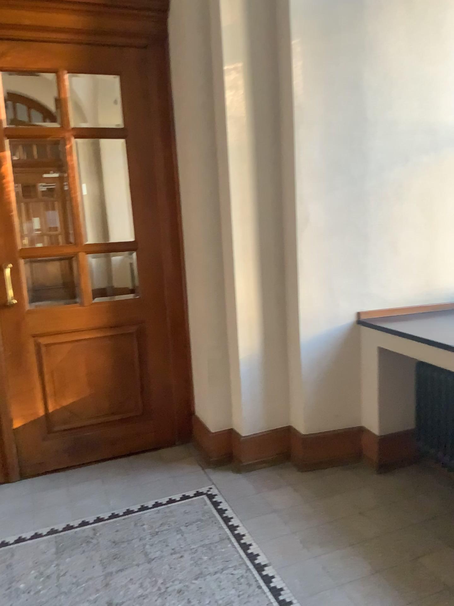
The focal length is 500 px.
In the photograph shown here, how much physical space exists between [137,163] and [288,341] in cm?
147

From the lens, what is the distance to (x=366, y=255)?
303 centimetres

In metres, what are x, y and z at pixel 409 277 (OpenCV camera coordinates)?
(1.14, -0.12, 3.12)

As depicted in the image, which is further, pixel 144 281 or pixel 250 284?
pixel 144 281

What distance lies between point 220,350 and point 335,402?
80 centimetres

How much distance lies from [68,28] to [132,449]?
8.79 feet

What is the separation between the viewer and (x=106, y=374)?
10.9 feet

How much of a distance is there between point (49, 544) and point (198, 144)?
228 centimetres

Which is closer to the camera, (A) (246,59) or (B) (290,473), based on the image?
(A) (246,59)

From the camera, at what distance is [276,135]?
2928mm

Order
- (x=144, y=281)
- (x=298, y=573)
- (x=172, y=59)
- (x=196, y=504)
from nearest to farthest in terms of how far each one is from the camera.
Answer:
(x=298, y=573) < (x=196, y=504) < (x=172, y=59) < (x=144, y=281)

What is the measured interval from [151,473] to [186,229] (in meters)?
1.53

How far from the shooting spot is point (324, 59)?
2793 mm

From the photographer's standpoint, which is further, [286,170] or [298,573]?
[286,170]

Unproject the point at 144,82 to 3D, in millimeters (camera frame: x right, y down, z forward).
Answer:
(-512, -1335, 3127)

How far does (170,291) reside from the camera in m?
3.37

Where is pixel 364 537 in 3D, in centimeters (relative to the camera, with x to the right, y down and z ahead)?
(66, 115, 239)

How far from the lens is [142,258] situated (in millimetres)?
3303

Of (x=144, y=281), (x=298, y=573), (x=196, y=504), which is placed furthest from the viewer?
(x=144, y=281)

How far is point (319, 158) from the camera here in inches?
113

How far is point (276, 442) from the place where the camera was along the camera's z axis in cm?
315

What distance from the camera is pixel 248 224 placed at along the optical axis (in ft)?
9.75

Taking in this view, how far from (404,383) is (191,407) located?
4.64 ft
